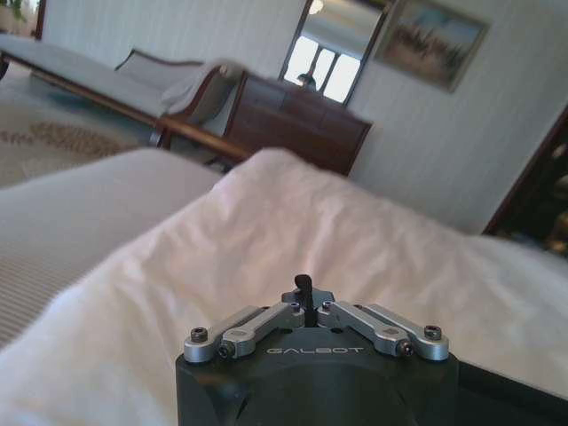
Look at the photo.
**How distant is pixel <283, 107> from pixel <213, 115>, in feet? Just the number.**
2.3

**How distant is pixel <509, 40> from pixel <406, 169>, in feet? Just the number.**
4.4

**How distant is pixel <224, 193> from pixel <535, 274>, in feet? Just the number.**
3.7

**Between pixel <224, 193> and pixel <406, 169>, which is nearer the lens?**
pixel <224, 193>

**Okay, how far behind pixel <535, 274> does pixel <509, 40> sit, in feet? Just the number.**
5.6

**Checking: how far is pixel <19, 83> from my camera right now, in feet? Just the number.**
9.7

**what depth is pixel <283, 107> at
Give it in feet. Just the number.**
9.4

**Report the depth value at pixel <213, 115>. Give it in feet. Just the number.**
10.4

